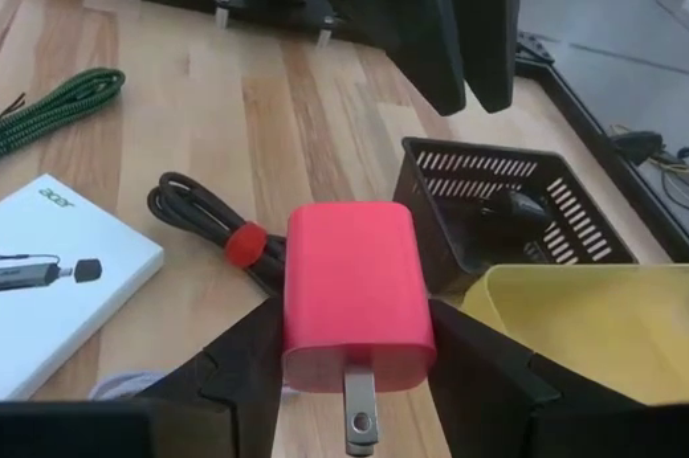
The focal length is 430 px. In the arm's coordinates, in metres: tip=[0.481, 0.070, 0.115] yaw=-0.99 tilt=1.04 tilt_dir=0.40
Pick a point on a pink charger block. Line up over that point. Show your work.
Pink charger block: pixel (359, 298)
Going straight down, the gripper lands at: (354, 313)
Offset right in the image ≈ -0.006 m
Offset up in the image ≈ -0.006 m (as if seen from straight overhead; perspective puts the point's pixel above the landing spot)
Image right, in the arm's axes = (cos(yaw), sin(yaw)) = (cos(-0.99), sin(-0.99)) = (0.549, -0.836)
Image up, in the arm's axes = (-sin(yaw), cos(yaw)) = (0.836, 0.549)
Move = offset right × image right + offset up × image up = -0.006 × (0.549, -0.836) + (-0.006) × (0.836, 0.549) = (-0.008, 0.002) m
New position = tip + move = (0.481, 0.070) + (-0.008, 0.002) = (0.473, 0.072) m
Length of the move = √((-0.008)² + 0.002²) = 0.008 m
Lined up to begin with (within 0.02 m)? 0.008 < 0.02, so yes
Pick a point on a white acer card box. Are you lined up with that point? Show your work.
White acer card box: pixel (7, 286)
Going straight down, the gripper lands at: (354, 313)
Offset right in the image ≈ -0.125 m
Offset up in the image ≈ 0.052 m
Image right, in the arm's axes = (cos(yaw), sin(yaw)) = (cos(-0.99), sin(-0.99)) = (0.549, -0.836)
Image up, in the arm's axes = (-sin(yaw), cos(yaw)) = (0.836, 0.549)
Move = offset right × image right + offset up × image up = -0.125 × (0.549, -0.836) + 0.052 × (0.836, 0.549) = (-0.025, 0.133) m
New position = tip + move = (0.481, 0.070) + (-0.025, 0.133) = (0.456, 0.203) m
Length of the move = √((-0.025)² + 0.133²) = 0.135 m
Lined up (within 0.02 m)? 0.135 ≥ 0.02, so no
